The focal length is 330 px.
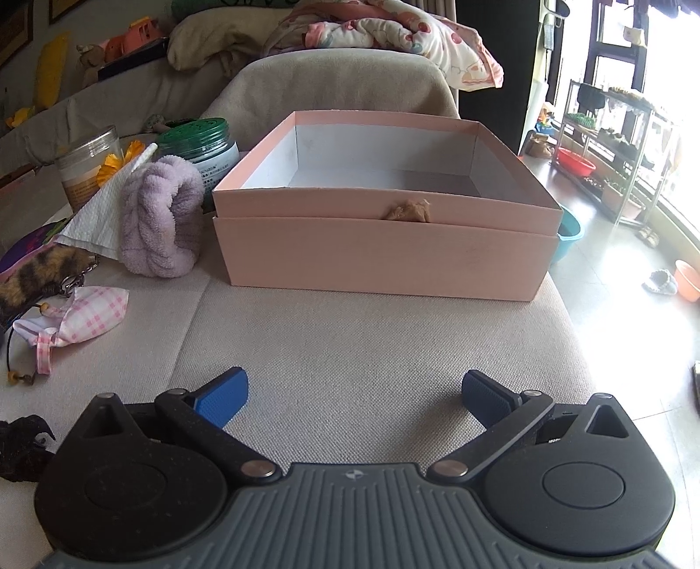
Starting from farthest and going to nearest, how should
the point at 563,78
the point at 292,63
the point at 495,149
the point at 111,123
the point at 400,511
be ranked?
the point at 563,78, the point at 111,123, the point at 292,63, the point at 495,149, the point at 400,511

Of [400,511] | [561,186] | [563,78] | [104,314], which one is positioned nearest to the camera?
[400,511]

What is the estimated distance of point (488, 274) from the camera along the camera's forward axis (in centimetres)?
18.3

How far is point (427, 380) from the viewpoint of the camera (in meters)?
0.157

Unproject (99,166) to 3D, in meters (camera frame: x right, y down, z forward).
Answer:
(-0.241, -0.121, 0.217)

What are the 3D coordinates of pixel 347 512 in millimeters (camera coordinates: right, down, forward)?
(-1, 34, 43)

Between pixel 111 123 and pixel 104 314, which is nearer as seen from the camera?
pixel 104 314

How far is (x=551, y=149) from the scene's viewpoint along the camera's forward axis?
7.202 feet

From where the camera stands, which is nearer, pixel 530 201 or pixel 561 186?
pixel 530 201

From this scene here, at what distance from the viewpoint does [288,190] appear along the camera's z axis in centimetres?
15.7

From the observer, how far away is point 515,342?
6.82 inches

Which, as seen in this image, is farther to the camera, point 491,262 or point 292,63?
point 292,63

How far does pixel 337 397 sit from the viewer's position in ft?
0.494

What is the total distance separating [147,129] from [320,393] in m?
1.167

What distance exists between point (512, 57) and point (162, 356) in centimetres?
101.7

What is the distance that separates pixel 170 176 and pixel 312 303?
0.415 ft

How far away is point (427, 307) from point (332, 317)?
5.7 centimetres

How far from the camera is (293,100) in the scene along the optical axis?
0.341m

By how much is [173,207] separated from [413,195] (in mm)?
165

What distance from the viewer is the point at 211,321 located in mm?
183

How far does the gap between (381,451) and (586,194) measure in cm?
238.7

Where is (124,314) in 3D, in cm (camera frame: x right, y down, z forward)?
(-15.7, 1.2, 18.0)

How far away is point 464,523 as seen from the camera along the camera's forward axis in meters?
0.041
